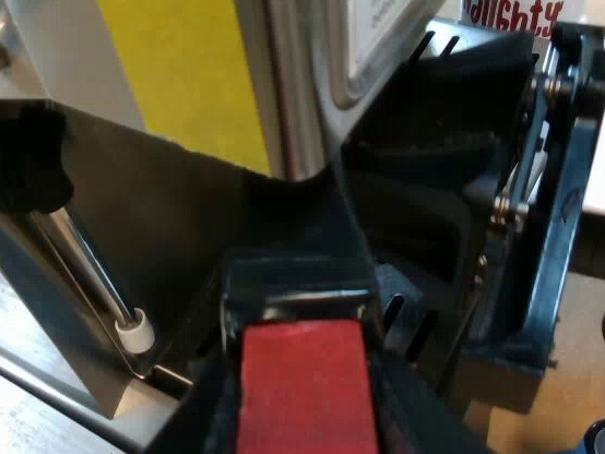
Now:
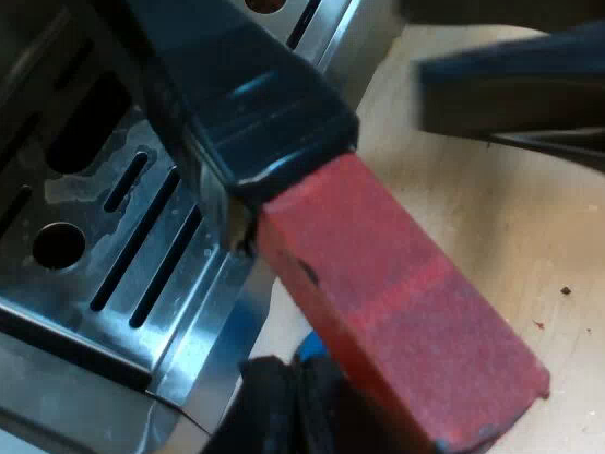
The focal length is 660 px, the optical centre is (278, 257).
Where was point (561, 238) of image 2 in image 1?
out of view
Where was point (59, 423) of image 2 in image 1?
out of view
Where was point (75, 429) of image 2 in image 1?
out of view
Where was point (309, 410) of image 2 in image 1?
on the gripper
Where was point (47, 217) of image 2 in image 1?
hidden
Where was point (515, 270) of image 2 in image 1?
out of view
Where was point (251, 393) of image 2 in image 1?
on the gripper
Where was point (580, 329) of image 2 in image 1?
out of view
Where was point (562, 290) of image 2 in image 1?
out of view
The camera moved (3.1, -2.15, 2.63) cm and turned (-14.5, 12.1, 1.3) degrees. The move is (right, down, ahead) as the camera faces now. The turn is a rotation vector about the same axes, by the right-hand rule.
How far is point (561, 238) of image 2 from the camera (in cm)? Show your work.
Same point in image 1: out of view, so can't triangulate
Depth ≈ 32.3 cm
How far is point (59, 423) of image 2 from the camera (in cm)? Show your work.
Same point in image 1: out of view, so can't triangulate
Depth ≈ 22.6 cm
